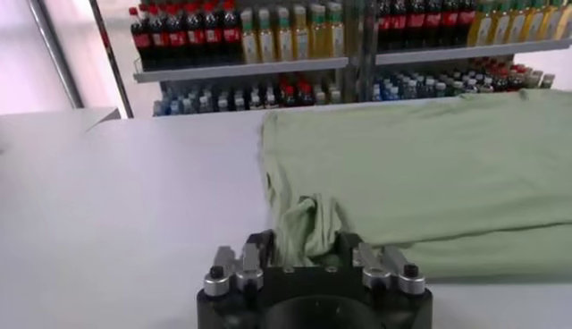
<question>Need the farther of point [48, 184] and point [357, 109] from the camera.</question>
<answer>point [357, 109]</answer>
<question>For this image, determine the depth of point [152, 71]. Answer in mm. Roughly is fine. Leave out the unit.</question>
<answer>1209</answer>
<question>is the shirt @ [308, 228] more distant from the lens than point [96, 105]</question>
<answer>no</answer>
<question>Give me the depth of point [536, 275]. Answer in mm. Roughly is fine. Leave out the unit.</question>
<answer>212</answer>
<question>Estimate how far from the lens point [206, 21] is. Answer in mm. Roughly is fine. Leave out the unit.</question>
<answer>1163</answer>
